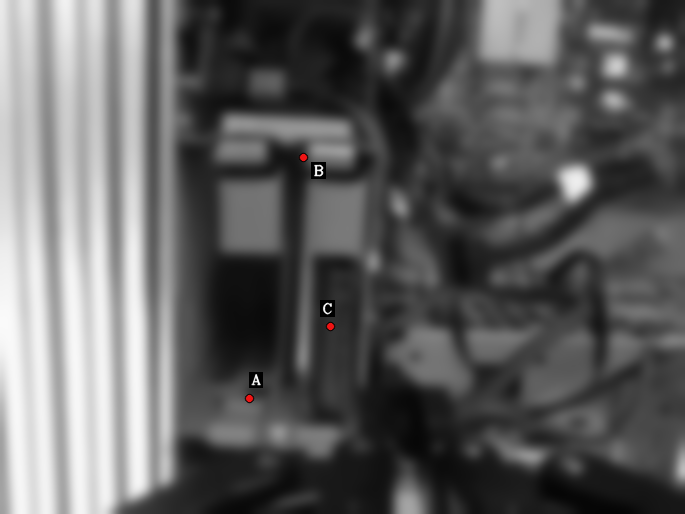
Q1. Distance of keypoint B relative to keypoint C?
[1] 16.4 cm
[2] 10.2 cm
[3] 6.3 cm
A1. [3] 6.3 cm

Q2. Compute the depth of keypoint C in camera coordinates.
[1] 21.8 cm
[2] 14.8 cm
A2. [1] 21.8 cm

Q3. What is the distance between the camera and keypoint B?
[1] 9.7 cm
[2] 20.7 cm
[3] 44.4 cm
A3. [2] 20.7 cm

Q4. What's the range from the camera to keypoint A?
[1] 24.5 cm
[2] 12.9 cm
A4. [1] 24.5 cm

